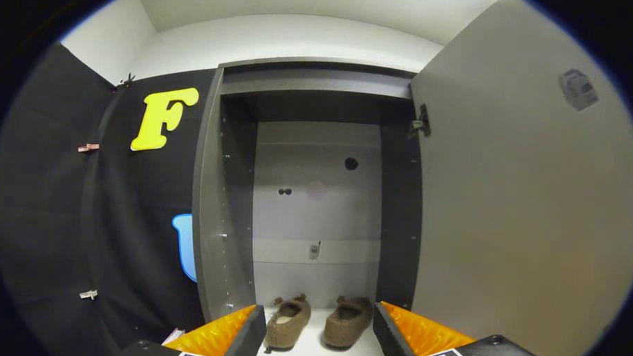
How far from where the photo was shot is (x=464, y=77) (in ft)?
0.727

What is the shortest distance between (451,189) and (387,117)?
0.353 meters

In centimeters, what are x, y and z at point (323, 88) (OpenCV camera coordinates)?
(1.1, -17.5, 36.0)

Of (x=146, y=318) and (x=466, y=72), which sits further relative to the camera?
(x=146, y=318)

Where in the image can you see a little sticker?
[578, 89]

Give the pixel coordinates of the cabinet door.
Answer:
(525, 201)

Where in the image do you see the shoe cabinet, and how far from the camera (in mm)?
(316, 159), 622 mm

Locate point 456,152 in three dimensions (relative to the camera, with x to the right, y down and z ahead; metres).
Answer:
(0.180, -0.045, 0.256)

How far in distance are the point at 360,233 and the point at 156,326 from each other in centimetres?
90.8

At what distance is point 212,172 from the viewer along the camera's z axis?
34.4 centimetres

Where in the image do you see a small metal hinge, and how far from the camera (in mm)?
(421, 122), 348 mm

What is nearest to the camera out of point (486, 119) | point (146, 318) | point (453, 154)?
point (486, 119)

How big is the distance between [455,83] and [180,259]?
0.896m

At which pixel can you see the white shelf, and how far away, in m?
(316, 352), 0.309 m

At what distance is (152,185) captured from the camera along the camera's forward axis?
0.671 meters

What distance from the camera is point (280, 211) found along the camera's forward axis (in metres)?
0.595

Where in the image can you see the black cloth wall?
[80, 229]

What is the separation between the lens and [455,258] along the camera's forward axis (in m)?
0.230

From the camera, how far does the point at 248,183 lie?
1.827 ft

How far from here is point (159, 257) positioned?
62.5 cm

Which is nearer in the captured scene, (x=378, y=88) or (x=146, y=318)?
(x=378, y=88)

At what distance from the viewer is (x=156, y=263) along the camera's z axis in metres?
0.617

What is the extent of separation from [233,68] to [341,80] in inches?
7.60
